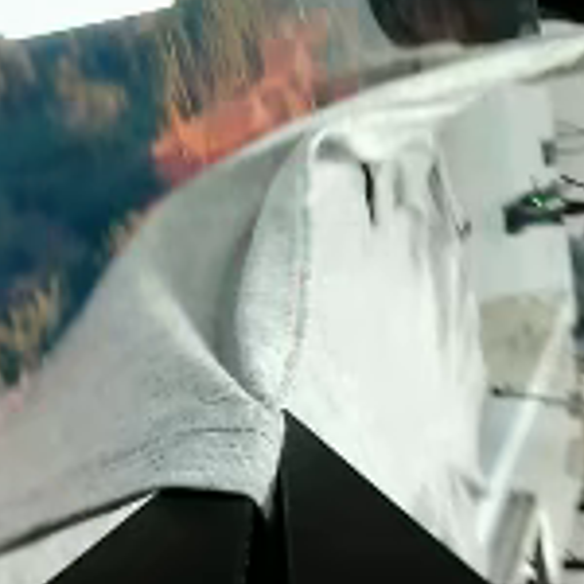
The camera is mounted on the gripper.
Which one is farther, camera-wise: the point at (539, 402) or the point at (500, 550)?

point at (539, 402)

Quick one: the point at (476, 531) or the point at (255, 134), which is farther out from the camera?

point at (476, 531)

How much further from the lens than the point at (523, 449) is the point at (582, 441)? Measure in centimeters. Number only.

31.5

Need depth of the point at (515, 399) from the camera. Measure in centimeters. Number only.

95.3

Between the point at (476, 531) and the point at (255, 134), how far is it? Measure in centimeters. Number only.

48.0

